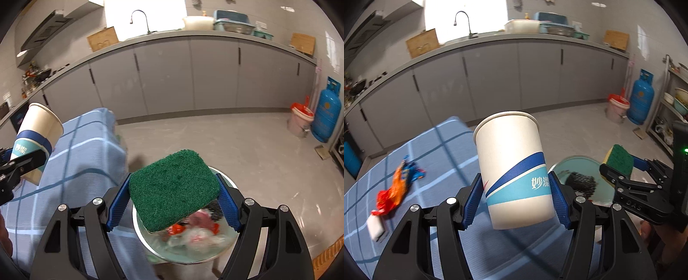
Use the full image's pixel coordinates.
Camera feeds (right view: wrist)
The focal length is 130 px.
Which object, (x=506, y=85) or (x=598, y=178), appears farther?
(x=506, y=85)

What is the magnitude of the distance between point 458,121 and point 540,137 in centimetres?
75.9

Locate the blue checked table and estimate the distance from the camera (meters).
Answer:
[434, 150], 0.296 meters

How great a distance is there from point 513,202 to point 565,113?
1368mm

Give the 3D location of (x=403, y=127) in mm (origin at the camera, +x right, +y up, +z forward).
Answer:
(-1086, 132, 954)

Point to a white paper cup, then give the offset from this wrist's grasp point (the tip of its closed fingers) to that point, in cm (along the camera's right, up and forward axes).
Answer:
(511, 163), offset (-0.2, 2.0, -4.2)

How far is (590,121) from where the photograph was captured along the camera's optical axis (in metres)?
1.175

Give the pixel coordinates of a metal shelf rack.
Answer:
(671, 107)

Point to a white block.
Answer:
[375, 228]

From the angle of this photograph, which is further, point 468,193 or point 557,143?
point 557,143

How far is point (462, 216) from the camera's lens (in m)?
0.064

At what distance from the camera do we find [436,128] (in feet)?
1.214

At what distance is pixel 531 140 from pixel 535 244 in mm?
148

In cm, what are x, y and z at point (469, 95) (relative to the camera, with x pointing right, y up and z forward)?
(-37.2, 37.7, 100.7)

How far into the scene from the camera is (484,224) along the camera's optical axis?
0.171 metres

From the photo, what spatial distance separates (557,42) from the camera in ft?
2.851

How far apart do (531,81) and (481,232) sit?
1145 millimetres

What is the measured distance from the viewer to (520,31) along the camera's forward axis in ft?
2.540

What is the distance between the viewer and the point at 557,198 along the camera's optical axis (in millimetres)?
83

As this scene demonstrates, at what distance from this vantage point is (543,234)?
0.492 feet

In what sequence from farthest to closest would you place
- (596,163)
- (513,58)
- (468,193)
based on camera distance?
(513,58)
(596,163)
(468,193)
